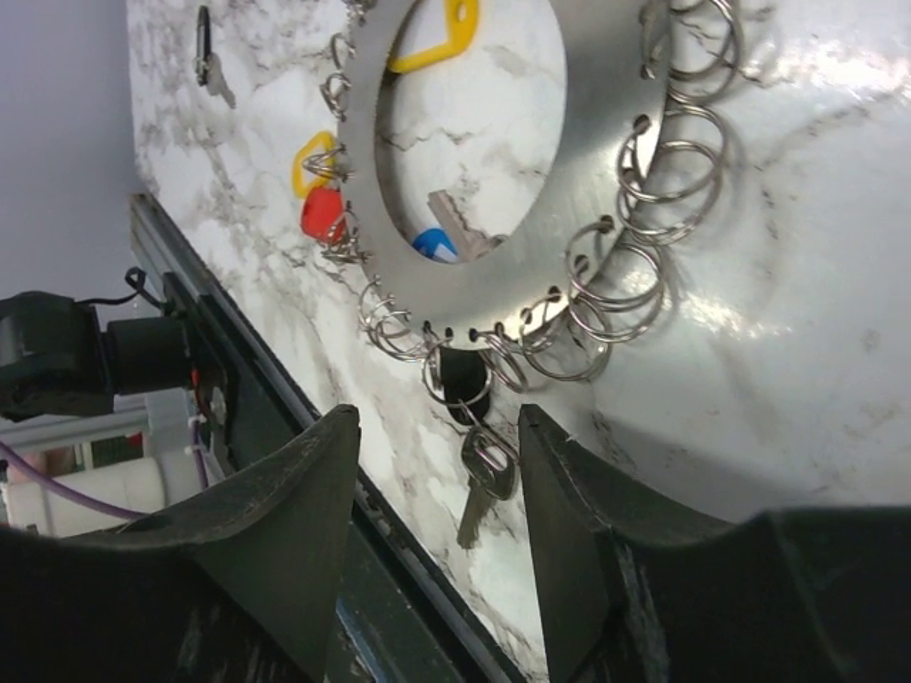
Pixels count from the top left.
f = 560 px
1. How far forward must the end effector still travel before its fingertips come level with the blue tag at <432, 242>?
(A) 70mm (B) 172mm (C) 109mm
A
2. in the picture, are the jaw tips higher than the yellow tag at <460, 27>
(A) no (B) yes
A
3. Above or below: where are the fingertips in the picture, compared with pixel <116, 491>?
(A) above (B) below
A
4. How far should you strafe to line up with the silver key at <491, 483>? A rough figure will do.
Right: 17mm.
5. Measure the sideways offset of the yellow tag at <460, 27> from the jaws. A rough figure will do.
Right: 7mm.
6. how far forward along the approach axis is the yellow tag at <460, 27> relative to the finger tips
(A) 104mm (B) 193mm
A
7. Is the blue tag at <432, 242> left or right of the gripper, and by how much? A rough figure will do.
Left: 3mm.
